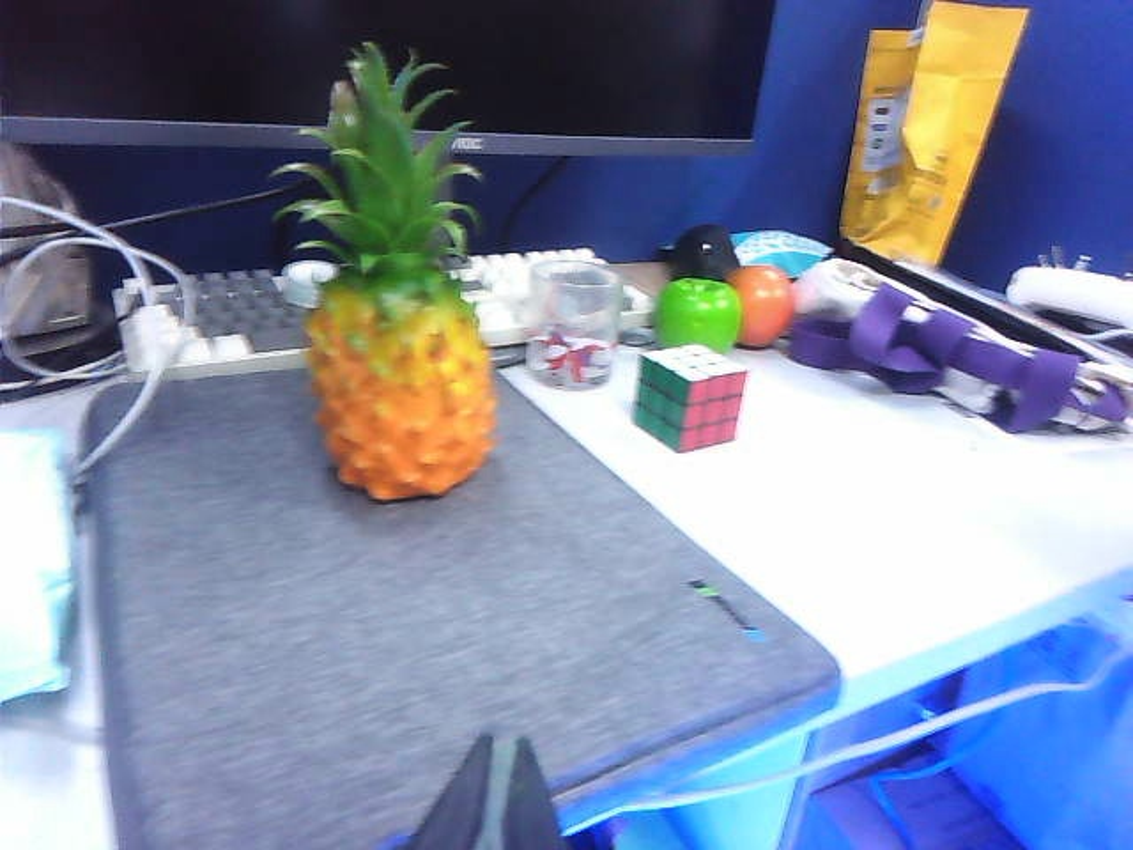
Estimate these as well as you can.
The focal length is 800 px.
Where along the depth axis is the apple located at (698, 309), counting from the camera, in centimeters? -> 69.6 cm
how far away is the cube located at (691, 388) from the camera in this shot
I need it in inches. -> 21.5 in
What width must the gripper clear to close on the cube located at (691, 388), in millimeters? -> 75 mm
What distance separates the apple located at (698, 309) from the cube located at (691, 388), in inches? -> 6.7 in
